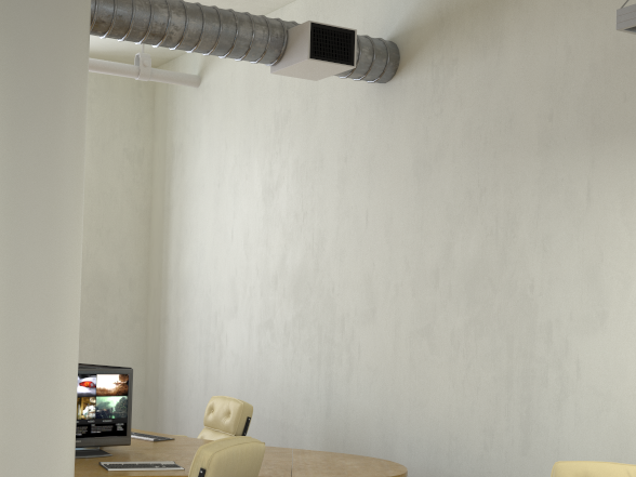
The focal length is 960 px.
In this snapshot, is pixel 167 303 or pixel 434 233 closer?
pixel 434 233

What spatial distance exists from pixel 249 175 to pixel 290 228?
885 millimetres

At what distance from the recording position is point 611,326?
5.78 m

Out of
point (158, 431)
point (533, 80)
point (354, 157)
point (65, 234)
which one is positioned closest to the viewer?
point (65, 234)

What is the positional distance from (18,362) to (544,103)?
164 inches

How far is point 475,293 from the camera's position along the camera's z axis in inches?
261

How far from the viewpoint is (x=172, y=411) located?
392 inches

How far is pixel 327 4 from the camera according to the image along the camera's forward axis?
8214 mm

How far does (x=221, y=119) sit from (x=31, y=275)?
21.5 feet

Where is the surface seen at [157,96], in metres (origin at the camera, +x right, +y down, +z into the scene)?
(-1.80, -1.60, 10.73)

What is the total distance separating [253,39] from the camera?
6.67 m

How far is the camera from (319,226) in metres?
8.08

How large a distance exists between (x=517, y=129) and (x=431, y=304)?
133 cm

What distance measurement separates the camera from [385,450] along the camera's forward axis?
23.7 ft

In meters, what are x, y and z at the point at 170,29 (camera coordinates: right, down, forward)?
(-0.97, -1.37, 6.32)

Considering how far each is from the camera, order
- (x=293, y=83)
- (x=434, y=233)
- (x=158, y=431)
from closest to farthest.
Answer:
(x=434, y=233), (x=293, y=83), (x=158, y=431)

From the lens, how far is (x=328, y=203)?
8003 mm

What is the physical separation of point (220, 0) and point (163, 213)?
2.72m

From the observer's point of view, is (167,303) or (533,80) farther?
(167,303)

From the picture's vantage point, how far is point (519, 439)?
6.23 m

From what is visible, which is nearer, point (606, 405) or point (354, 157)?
point (606, 405)

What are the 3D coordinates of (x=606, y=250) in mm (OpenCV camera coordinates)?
(1601, 77, 5846)

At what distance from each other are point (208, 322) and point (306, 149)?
219 centimetres
